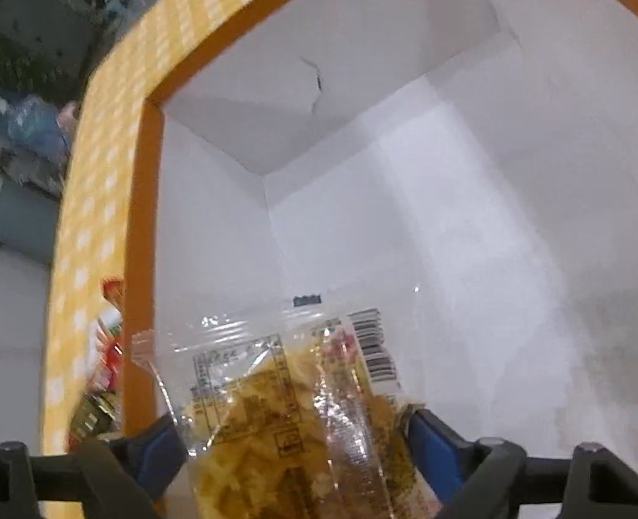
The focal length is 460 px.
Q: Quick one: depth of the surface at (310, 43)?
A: 25.6 centimeters
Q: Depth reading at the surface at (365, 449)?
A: 11.5 centimeters
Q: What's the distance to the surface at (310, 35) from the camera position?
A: 25.2 centimeters
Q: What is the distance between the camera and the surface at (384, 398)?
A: 12.2 centimeters
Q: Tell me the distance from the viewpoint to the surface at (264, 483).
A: 11.0 centimeters
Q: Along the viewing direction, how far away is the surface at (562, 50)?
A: 18.4 centimeters
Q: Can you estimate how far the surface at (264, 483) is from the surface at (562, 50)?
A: 22.1 centimeters
